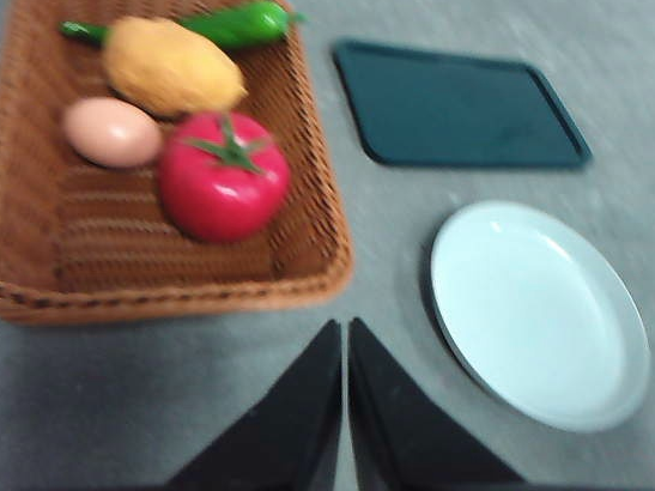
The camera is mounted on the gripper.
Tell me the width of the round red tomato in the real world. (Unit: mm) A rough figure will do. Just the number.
77
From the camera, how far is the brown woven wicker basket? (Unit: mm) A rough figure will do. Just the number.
347
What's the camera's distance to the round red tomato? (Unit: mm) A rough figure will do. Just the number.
310
